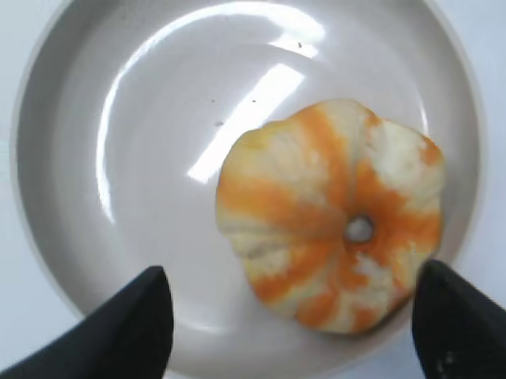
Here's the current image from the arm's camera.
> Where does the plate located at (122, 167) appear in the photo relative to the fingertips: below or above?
above
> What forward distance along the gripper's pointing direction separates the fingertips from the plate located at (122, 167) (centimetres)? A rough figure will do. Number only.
11
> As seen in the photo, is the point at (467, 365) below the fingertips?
yes
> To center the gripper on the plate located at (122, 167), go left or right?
left
